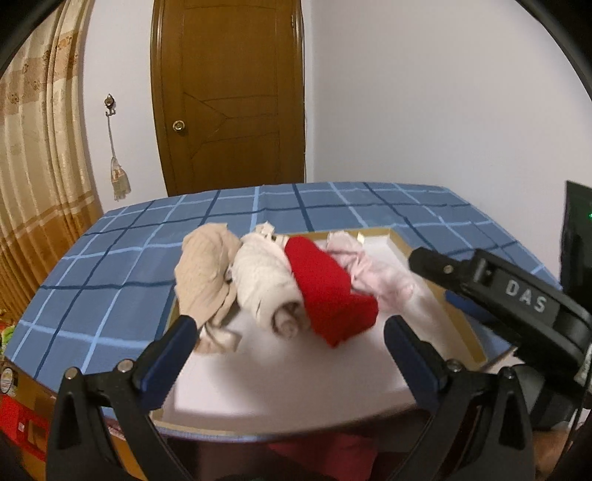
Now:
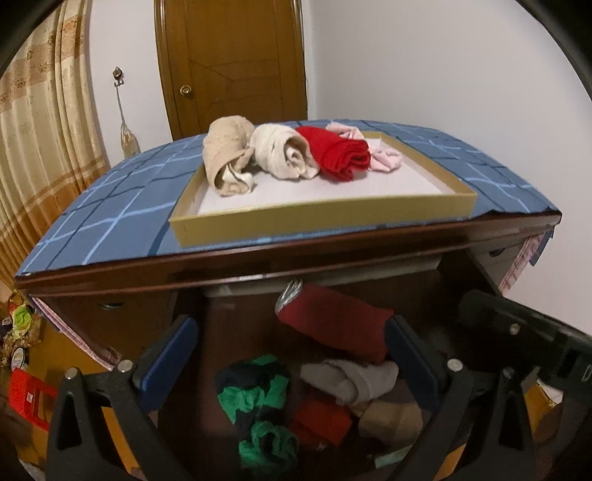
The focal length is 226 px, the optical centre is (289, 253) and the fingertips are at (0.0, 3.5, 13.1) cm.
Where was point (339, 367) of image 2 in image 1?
out of view
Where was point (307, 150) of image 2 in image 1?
[300, 307]
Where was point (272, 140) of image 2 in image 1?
[258, 298]
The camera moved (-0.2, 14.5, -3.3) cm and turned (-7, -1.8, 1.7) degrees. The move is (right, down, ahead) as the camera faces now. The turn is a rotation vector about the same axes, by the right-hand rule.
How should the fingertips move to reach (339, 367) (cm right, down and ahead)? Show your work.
In image 1: out of view, so can't triangulate
Estimated depth ≈ 21.2 cm
Right of the camera ≈ 5.2 cm
Down from the camera ≈ 12.0 cm
Offset = (right, down, depth) − fingertips = (5.2, 12.0, 21.2) − (0.0, 3.5, 13.1) = (5.2, 8.5, 8.1) cm
Would the fingertips close on that exact spot? no
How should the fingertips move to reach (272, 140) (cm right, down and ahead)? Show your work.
In image 1: (258, 298)
Lens distortion: too large to triangulate
Estimated depth ≈ 23.3 cm
Right of the camera ≈ -1.9 cm
Down from the camera ≈ -12.7 cm
Offset = (right, down, depth) − fingertips = (-1.9, -12.7, 23.3) − (0.0, 3.5, 13.1) = (-1.9, -16.2, 10.2) cm
Would the fingertips close on that exact spot? no
